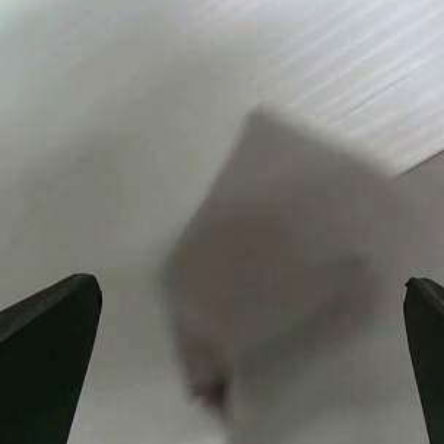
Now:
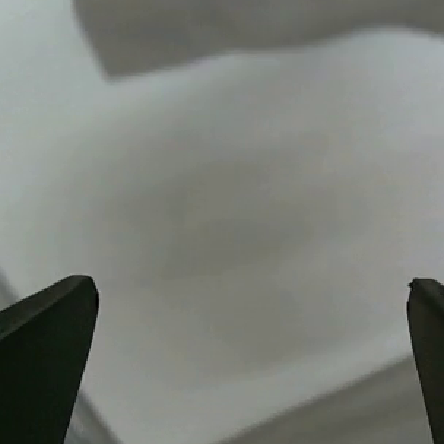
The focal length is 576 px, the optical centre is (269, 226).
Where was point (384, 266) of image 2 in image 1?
[289, 439]
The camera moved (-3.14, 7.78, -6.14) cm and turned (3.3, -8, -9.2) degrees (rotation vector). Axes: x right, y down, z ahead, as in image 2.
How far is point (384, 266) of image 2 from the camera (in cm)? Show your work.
In image 1: (289, 439)
Lens distortion: small
Corrected for the turn = (289, 439) rotated by (-3.3, 8, 9.2) degrees = (333, 487)
Disparity in y = 487 - 266 = 221 px
Pixels from centre = 487 - 226 = 261 px
Depth = (focal length × move down - pixels from centre × move ahead) / disparity = (576 × 7.78 - 261 × (-6.14)) / 221 = (4481.28 - (-1602.54)) / 221 = 6083.82 / 221 = 27.5 cm
